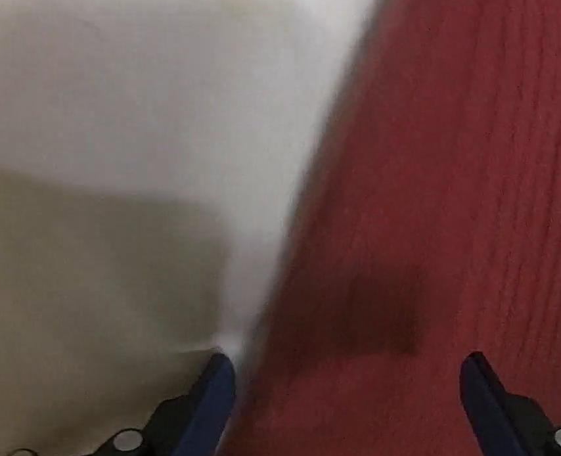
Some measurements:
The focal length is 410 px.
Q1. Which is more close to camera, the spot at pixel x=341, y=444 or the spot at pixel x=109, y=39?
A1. the spot at pixel x=109, y=39

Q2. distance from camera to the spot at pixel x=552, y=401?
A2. 0.222 meters

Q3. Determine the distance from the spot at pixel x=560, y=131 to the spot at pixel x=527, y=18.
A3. 0.070 meters

